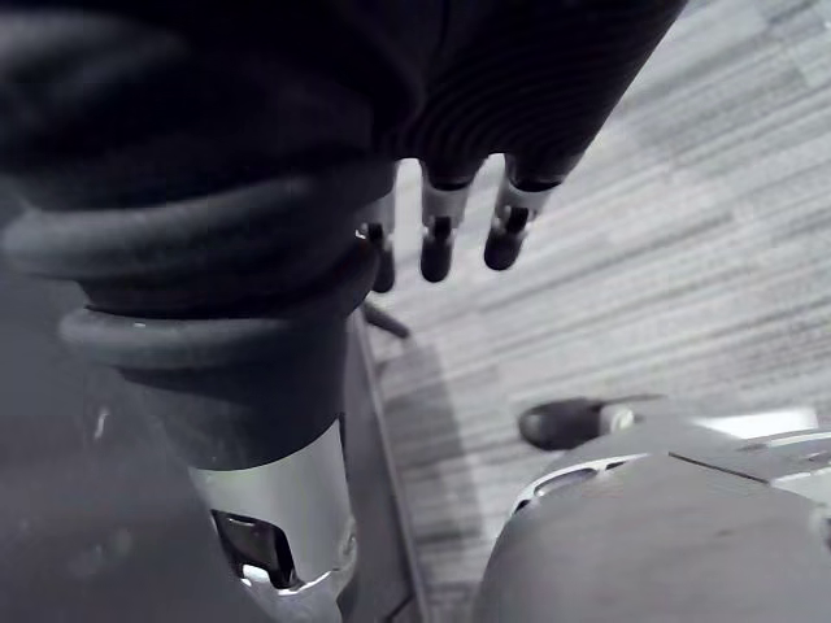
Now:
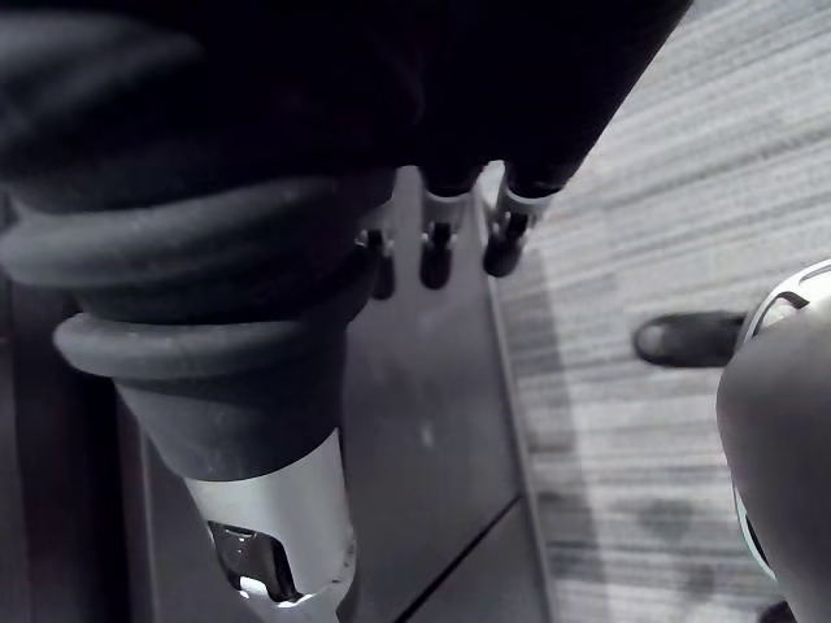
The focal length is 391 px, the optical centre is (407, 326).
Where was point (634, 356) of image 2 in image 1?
[520, 439]
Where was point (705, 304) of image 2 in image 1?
[570, 391]
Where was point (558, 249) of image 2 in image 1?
[450, 345]
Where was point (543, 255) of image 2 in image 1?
[438, 349]
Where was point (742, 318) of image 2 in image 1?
[599, 406]
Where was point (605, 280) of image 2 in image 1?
[491, 372]
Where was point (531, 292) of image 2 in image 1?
[431, 384]
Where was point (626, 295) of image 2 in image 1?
[508, 385]
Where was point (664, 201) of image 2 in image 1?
[528, 304]
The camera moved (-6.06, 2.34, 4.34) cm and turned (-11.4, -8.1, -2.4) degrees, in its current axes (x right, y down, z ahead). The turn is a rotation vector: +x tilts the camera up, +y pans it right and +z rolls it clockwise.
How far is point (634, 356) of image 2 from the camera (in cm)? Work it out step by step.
Same point in image 1: (520, 439)
Lens distortion: small
Corrected for the turn = (520, 439) rotated by (11.4, 8.1, 2.4) degrees = (574, 368)
Disparity in x = 574 − 634 = -60 px
Pixels from centre = 574 − 407 = 167 px
Depth = (focal length × move right − pixels from centre × move ahead) / disparity = (391 × (-6.06) − 167 × 4.34) / (-60) = (-2369.46 − 724.78) / (-60) = -3094.24 / (-60) = 51.6 cm
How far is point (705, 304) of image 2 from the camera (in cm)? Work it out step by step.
Same point in image 1: (570, 391)
Lens distortion: small
Corrected for the turn = (570, 391) rotated by (11.4, 8.1, 2.4) degrees = (635, 323)
Disparity in x = 635 − 705 = -70 px
Pixels from centre = 635 − 407 = 228 px
Depth = (focal length × move right − pixels from centre × move ahead) / disparity = (391 × (-6.06) − 228 × 4.34) / (-70) = (-2369.46 − 989.52) / (-70) = -3358.98 / (-70) = 48.0 cm
